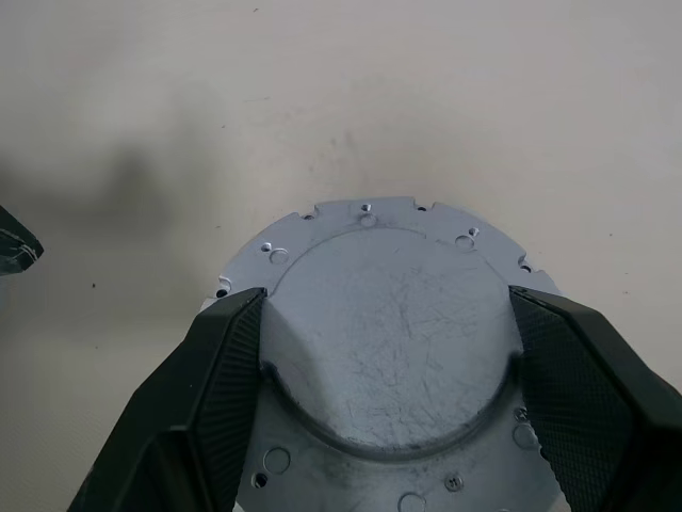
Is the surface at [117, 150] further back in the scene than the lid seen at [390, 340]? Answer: yes
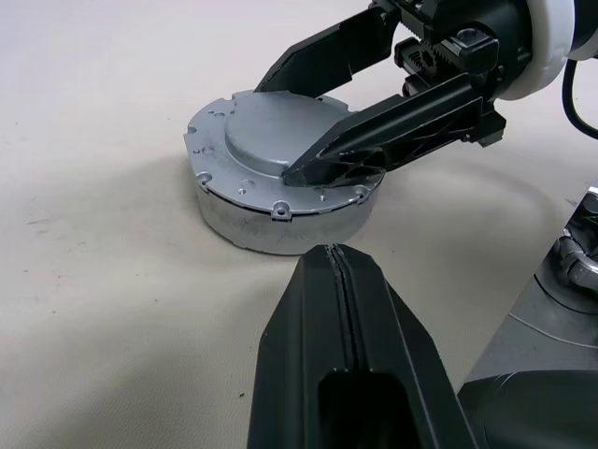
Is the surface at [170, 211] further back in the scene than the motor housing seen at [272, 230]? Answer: yes
